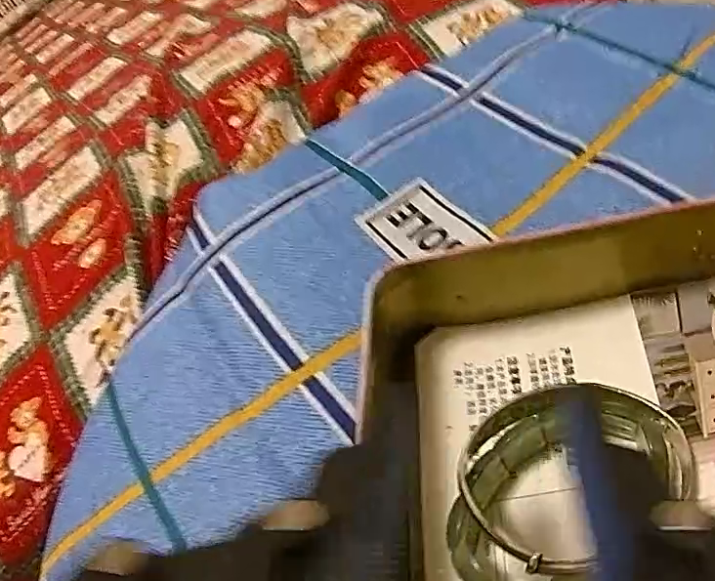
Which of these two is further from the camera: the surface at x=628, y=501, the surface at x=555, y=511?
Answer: surface at x=555, y=511
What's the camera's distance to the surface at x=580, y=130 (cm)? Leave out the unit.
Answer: 25.9
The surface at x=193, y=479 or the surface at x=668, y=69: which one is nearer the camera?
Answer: surface at x=193, y=479
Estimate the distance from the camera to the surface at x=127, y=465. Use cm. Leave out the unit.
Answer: 22.8
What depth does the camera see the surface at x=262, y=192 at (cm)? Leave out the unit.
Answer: 28.7
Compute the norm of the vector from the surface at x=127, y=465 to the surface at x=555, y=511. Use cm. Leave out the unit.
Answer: 16.6
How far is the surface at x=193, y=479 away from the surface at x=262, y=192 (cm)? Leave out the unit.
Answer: 13.9
